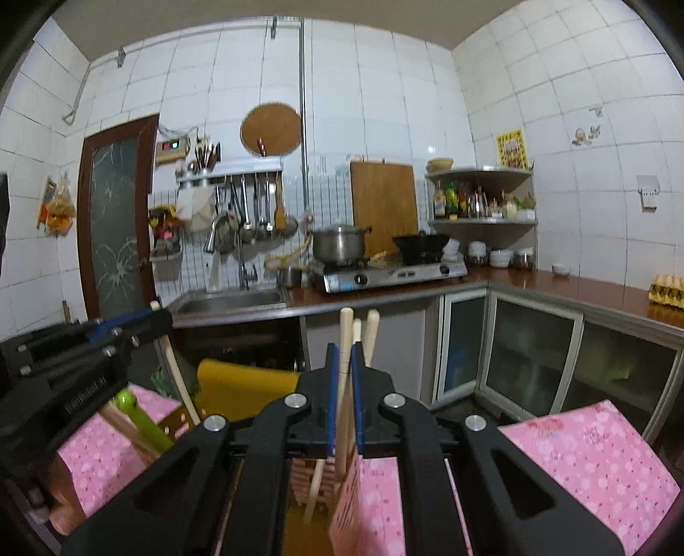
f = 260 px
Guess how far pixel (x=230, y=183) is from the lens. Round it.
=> 48 in
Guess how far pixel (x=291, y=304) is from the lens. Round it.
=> 38 in
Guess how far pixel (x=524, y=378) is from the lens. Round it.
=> 38 in
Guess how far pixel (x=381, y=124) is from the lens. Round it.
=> 58 in
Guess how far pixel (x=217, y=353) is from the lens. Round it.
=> 36 in
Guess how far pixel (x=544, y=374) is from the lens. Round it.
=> 33 in
